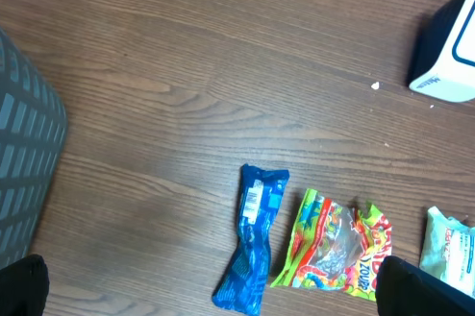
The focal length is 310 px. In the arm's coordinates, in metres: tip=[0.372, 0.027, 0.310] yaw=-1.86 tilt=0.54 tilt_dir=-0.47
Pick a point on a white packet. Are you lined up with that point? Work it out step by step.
White packet: pixel (453, 256)
Where the gripper would land: (181, 205)
Gap right in the image ≈ 0.345 m
Gap up in the image ≈ -0.061 m
Image right, in the arm's axes = (cos(yaw), sin(yaw)) = (cos(-1.86), sin(-1.86)) = (-0.285, -0.958)
Image up, in the arm's axes = (-sin(yaw), cos(yaw)) = (0.958, -0.285)
Move = gap right × image right + gap up × image up = 0.345 × (-0.285, -0.958) + (-0.061) × (0.958, -0.285) = (-0.157, -0.313) m
Target = tip + move = (0.372, 0.027) + (-0.157, -0.313) = (0.215, -0.286) m
Distance to move = √((-0.157)² + (-0.313)²) = 0.350 m
Lined up (within 0.02 m)? 0.350 ≥ 0.02, so no
